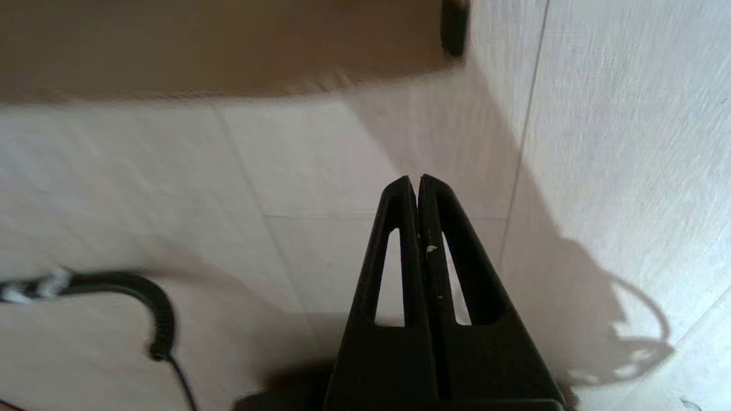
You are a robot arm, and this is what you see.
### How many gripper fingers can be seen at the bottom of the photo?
Two fingers

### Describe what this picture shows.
A black two-fingered gripper points over a pale floor with thin seams, with a brown surface at the top, a curved black cable on the left and shadows on the floor.

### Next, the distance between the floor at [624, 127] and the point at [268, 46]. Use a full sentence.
The point at [268, 46] lies at a distance from the floor at [624, 127] of about 21.7cm.

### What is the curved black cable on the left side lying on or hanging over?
The curved black cable is over the pale floor.

